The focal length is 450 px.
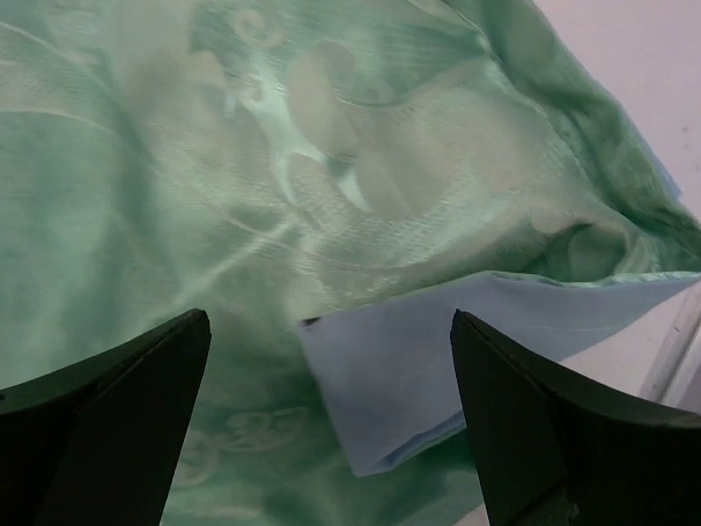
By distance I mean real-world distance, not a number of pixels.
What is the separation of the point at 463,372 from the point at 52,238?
0.178 metres

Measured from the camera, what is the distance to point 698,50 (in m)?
0.254

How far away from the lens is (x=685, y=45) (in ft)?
0.833

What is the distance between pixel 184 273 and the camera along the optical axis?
19.1 centimetres

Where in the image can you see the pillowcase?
(267,160)

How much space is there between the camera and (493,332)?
12.4 cm

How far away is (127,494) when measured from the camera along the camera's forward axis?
0.096 metres

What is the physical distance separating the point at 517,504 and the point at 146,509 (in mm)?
83

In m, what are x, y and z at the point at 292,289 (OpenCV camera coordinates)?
(-0.024, 0.011, 0.187)

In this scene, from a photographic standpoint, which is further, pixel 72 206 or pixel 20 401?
pixel 72 206

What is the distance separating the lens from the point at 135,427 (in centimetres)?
10.0

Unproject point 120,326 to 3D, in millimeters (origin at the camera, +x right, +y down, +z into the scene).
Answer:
(-98, 27, 196)

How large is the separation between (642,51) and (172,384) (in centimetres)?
28.8

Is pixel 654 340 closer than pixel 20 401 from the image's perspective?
No

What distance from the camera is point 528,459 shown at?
0.292 feet

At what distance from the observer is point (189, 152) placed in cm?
19.4

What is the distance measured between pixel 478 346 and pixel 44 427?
97mm

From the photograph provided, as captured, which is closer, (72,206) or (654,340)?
(72,206)
